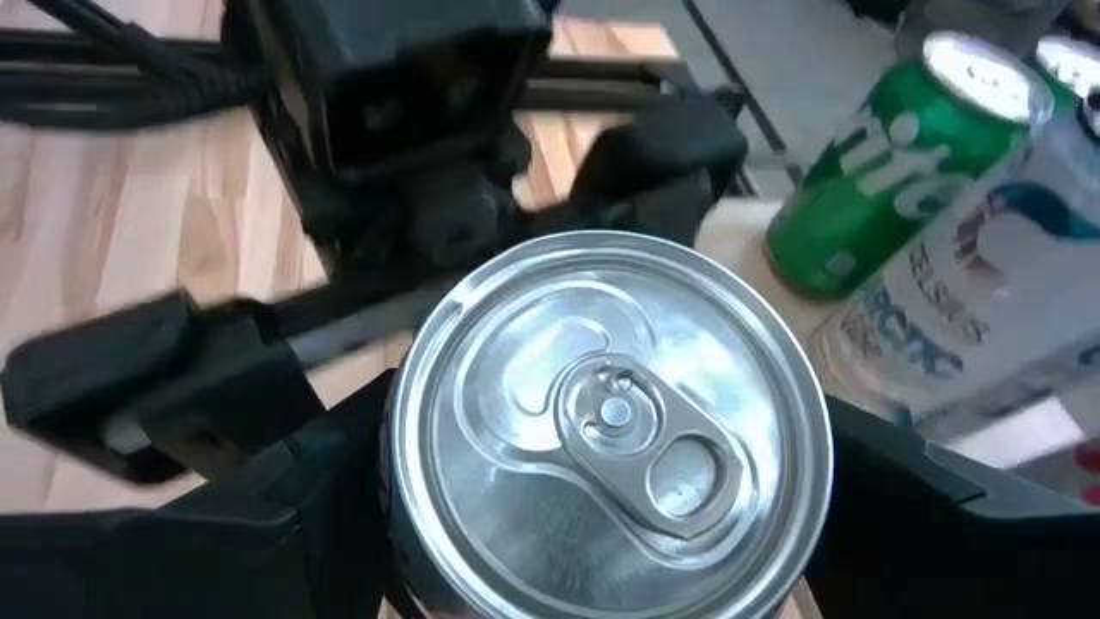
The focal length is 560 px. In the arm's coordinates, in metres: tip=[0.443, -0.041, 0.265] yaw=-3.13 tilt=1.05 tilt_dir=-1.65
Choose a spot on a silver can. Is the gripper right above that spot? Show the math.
Silver can: at (609, 432)
Where the gripper would land: (600, 399)
Offset right in the image ≈ -0.006 m
Offset up in the image ≈ -0.021 m
Image right, in the arm's axes = (cos(yaw), sin(yaw)) = (cos(-3.13), sin(-3.13)) = (-1.000, -0.012)
Image up, in the arm's axes = (-sin(yaw), cos(yaw)) = (0.012, -1.000)
Move = offset right · image right + offset up · image up = -0.006 · (-1.000, -0.012) + (-0.021) · (0.012, -1.000) = (0.006, 0.021) m
Goal = tip + move = (0.443, -0.041) + (0.006, 0.021) = (0.449, -0.020) m
Distance to move = √(0.006² + 0.021²) = 0.022 m
Lined up (within 0.02 m)? 0.022 ≥ 0.02, so no
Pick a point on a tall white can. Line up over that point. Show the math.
Tall white can: at (965, 334)
Where the gripper would land: (600, 399)
Offset right in the image ≈ 0.125 m
Offset up in the image ≈ 0.047 m
Image right, in the arm's axes = (cos(yaw), sin(yaw)) = (cos(-3.13), sin(-3.13)) = (-1.000, -0.012)
Image up, in the arm's axes = (-sin(yaw), cos(yaw)) = (0.012, -1.000)
Move = offset right · image right + offset up · image up = 0.125 · (-1.000, -0.012) + 0.047 · (0.012, -1.000) = (-0.124, -0.049) m
Goal = tip + move = (0.443, -0.041) + (-0.124, -0.049) = (0.319, -0.090) m
Distance to move = √((-0.124)² + (-0.049)²) = 0.133 m
Lined up already (within 0.02 m)? 0.133 ≥ 0.02, so no
